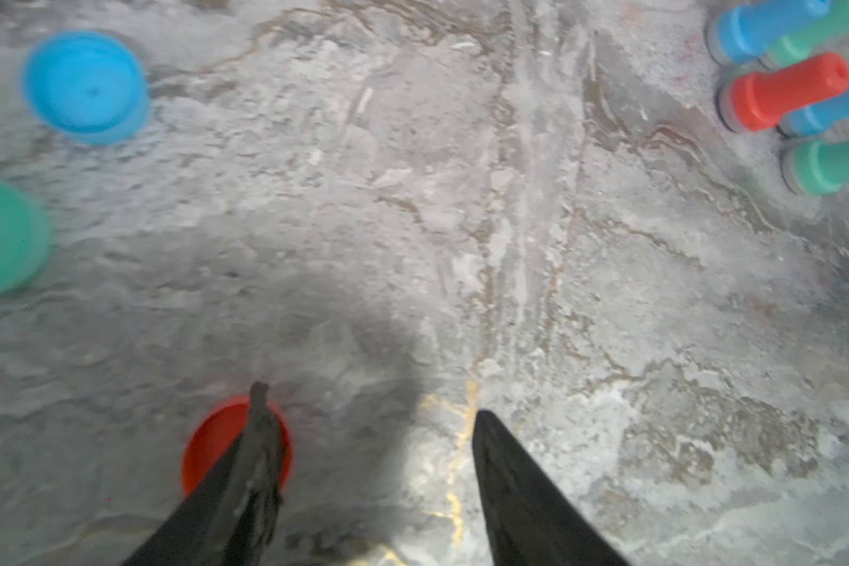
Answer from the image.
[request] If this shot were printed on clear film and looked at from the front, would the blue cap @ column 83, row 80 appear on the left or right of the red cap @ column 211, row 439?
[reply] Left
[request] Hand placement for shoving the blue cap @ column 83, row 80 away from the gripper: right or left side of it, from the camera's view?
[reply] Right
